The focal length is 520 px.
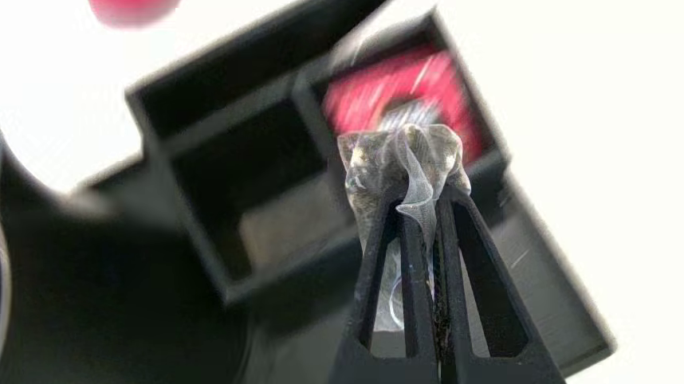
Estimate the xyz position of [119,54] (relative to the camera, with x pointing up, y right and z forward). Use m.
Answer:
(0.101, -0.162, 0.404)

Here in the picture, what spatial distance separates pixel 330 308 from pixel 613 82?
0.232 m

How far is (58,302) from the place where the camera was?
19.2 cm

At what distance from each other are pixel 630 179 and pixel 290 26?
0.221 metres

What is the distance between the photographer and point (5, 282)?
0.556 feet

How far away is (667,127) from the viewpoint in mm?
313

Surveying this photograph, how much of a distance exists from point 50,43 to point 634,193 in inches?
16.89

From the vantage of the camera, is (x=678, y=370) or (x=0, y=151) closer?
(x=0, y=151)

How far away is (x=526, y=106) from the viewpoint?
33.5 cm

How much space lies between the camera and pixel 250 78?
30.5 cm

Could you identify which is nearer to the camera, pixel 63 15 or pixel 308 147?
pixel 308 147

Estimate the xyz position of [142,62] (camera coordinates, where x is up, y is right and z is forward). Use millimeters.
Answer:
(94, -144, 399)

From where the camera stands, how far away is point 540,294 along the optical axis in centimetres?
29.8

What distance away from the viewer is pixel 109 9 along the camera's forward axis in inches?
16.38

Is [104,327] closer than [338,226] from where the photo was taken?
Yes

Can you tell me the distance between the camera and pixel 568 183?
0.317 metres

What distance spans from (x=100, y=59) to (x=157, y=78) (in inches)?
6.06
